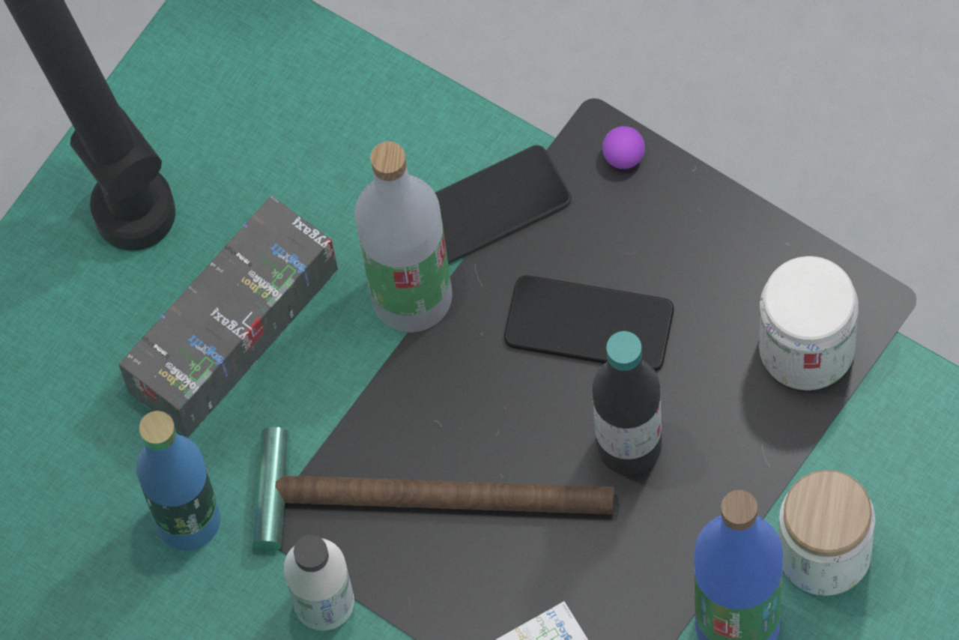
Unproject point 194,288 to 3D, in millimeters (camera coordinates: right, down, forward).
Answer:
(-261, -29, 3784)

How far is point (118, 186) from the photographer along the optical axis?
12.302 ft

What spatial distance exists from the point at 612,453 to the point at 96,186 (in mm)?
558

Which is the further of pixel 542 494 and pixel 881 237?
pixel 881 237

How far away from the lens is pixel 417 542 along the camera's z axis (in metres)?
3.749

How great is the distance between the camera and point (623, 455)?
146.42 inches

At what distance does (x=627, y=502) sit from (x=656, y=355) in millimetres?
144

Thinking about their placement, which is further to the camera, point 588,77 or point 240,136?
point 588,77

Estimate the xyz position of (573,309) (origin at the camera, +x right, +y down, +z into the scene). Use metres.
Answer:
(0.087, -0.009, 3.821)

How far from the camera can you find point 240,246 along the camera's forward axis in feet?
12.462

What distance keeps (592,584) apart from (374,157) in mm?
454

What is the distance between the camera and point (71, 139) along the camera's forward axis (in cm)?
376.2

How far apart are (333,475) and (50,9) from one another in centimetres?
57.3

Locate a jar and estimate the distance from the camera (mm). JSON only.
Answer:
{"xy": [808, 323], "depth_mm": 3684}

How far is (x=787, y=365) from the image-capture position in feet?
12.265

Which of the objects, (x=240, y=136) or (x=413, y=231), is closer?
(x=413, y=231)

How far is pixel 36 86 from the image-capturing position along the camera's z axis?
478.5cm

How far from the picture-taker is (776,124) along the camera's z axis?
15.472ft
